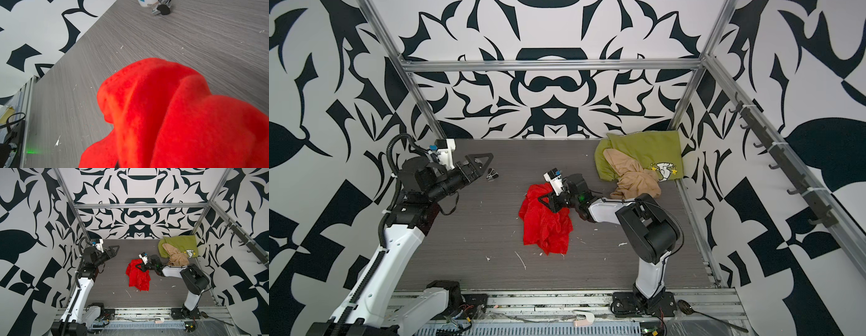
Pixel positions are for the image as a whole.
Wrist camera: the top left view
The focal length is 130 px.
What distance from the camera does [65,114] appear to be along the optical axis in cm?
34.4

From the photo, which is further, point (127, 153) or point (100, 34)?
point (100, 34)

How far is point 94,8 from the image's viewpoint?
1.798 feet

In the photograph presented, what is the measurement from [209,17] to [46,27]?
1.831 feet

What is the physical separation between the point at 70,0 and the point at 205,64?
53.3 cm

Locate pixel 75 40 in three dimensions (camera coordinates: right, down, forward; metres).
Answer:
(-0.253, -0.179, 0.587)

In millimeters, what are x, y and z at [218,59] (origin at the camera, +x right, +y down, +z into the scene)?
(127, -34, 190)

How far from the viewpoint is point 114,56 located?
0.34 metres

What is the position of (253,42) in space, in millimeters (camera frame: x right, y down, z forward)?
(168, -54, 171)

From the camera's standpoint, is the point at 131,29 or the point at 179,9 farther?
the point at 131,29

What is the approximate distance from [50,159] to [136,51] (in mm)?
276

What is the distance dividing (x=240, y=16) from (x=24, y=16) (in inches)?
24.64

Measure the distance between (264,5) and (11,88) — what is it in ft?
2.69

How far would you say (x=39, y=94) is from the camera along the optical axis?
1.573ft

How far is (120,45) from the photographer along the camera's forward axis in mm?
349

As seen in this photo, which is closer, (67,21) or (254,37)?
(254,37)

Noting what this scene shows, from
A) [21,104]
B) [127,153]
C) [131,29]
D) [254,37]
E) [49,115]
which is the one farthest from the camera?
[21,104]

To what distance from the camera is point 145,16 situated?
1.142 ft

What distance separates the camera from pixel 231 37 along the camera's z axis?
0.19 metres

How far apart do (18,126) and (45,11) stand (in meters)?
0.36

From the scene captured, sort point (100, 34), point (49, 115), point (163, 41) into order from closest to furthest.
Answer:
point (163, 41) < point (49, 115) < point (100, 34)

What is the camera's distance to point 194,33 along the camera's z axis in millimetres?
234

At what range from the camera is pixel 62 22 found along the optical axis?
0.53 m
